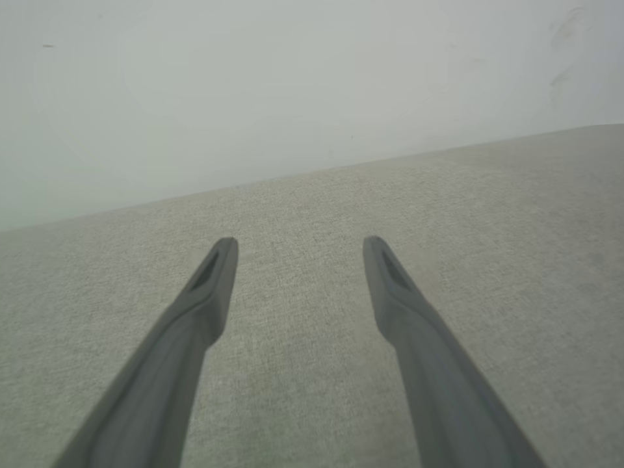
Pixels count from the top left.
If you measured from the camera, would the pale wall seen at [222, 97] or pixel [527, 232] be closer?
pixel [527, 232]
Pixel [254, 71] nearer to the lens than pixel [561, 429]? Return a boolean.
False
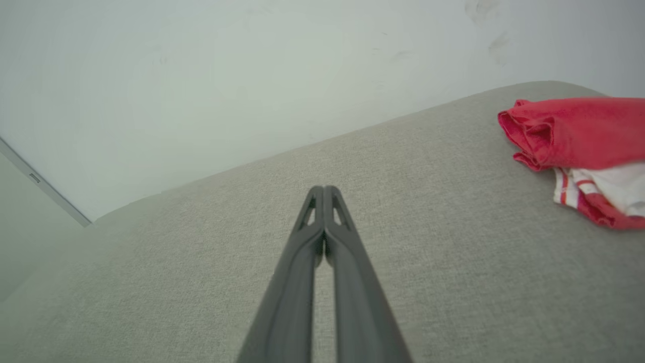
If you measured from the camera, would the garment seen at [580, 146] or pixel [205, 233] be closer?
garment seen at [580, 146]
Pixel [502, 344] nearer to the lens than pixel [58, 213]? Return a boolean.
True
